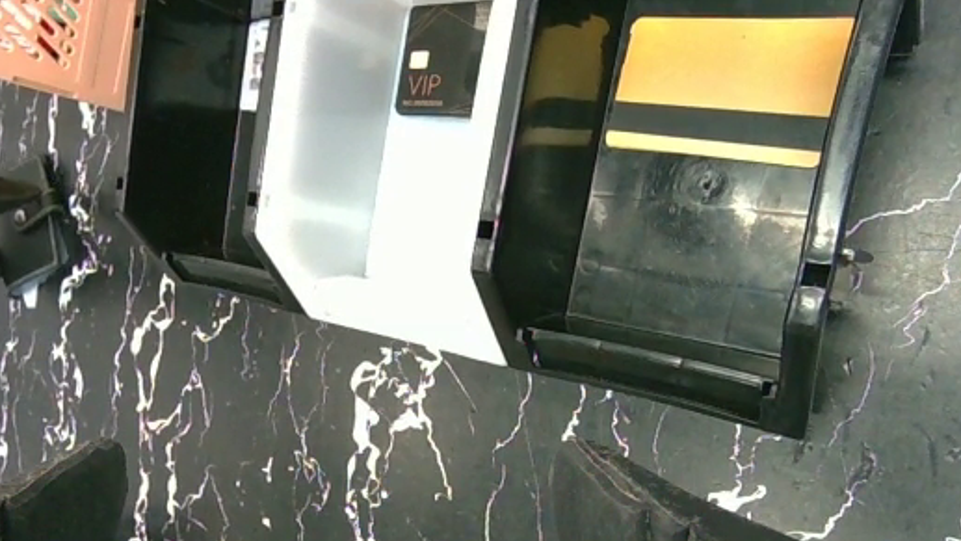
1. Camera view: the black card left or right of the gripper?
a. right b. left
a
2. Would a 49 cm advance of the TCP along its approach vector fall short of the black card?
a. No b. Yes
a
